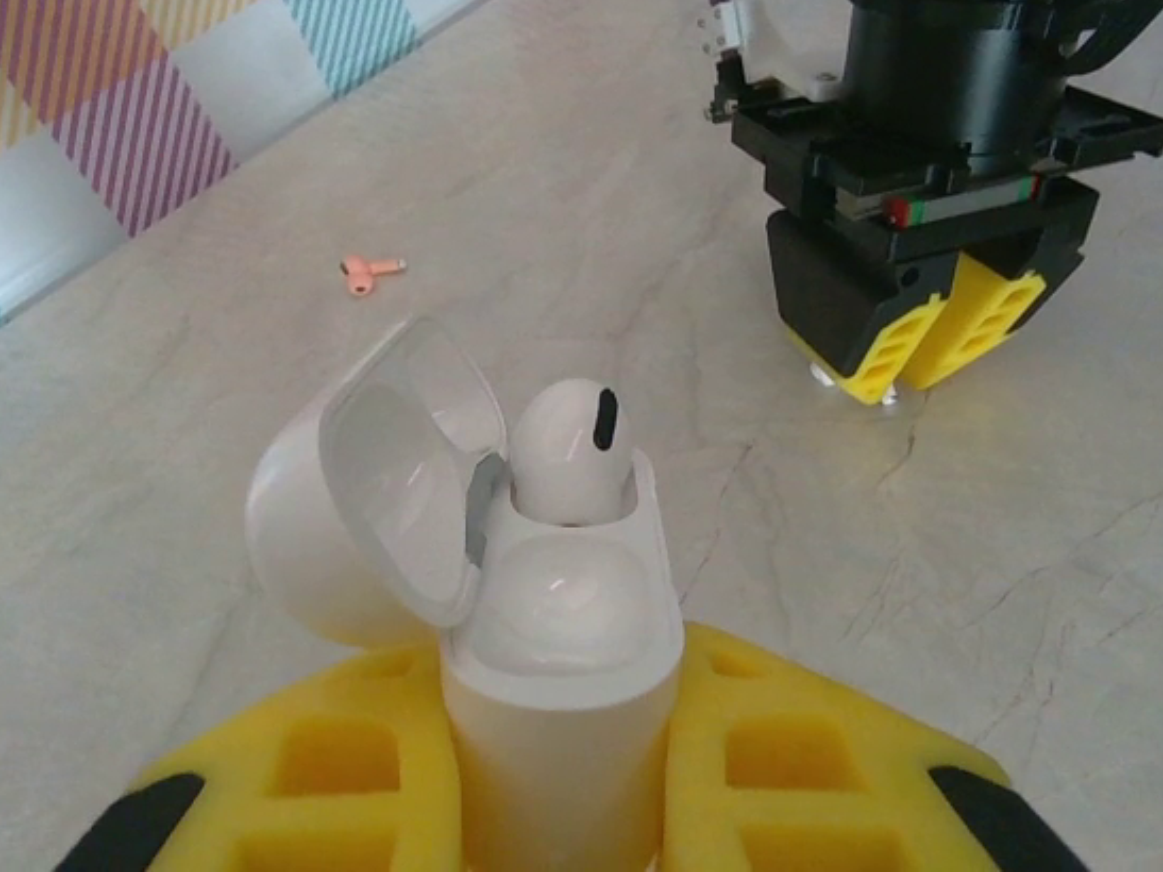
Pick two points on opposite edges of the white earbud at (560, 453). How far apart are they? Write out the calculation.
Physical size ≈ 1.5 cm
Opposite edges: (511, 453), (632, 453)
Size in the image = 632 − 511 = 121 px
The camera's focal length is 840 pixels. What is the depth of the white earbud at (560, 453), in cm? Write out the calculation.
Depth = focal length × physical size / size in the image = 840 × 1.5 / 121 = 10.4 cm
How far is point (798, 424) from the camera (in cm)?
29.7
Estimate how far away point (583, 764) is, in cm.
6.4
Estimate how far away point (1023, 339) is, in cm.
29.7
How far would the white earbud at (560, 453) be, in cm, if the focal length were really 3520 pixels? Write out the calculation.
Depth = focal length × physical size / size in the image = 3520 × 1.5 / 121 = 43.6 cm
